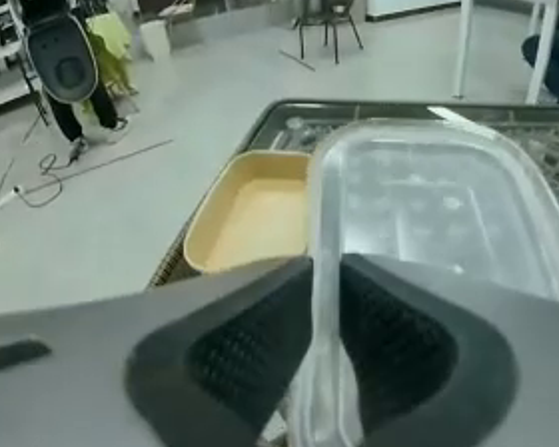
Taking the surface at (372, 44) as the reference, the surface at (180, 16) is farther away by 39 centimetres.
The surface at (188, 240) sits 30 centimetres from the camera.
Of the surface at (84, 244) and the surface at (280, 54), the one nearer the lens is the surface at (84, 244).
